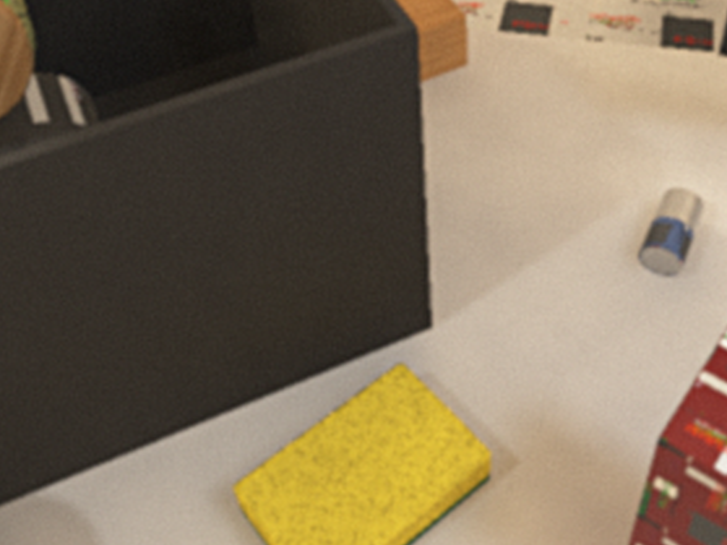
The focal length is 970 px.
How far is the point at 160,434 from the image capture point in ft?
1.765

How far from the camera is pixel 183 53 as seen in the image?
719 mm

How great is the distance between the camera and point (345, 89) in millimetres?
408

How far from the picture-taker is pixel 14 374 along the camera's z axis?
456 millimetres

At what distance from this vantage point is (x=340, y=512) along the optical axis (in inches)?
18.95

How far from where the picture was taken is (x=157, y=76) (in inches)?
28.55

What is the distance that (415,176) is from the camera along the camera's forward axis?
0.468 m

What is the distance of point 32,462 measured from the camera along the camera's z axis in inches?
20.09
